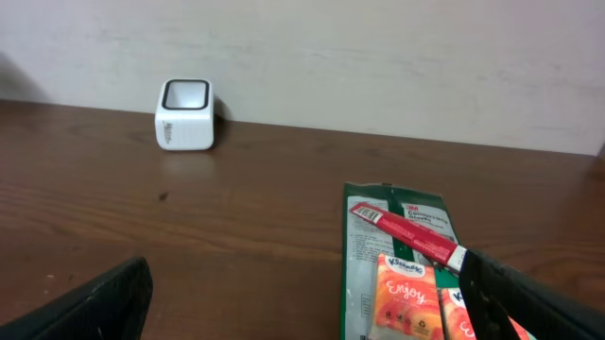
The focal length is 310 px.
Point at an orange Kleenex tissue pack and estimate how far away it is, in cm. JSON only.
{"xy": [406, 319], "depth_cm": 22.5}
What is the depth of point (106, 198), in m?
0.38
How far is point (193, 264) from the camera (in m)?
0.30
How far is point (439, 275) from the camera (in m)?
0.30
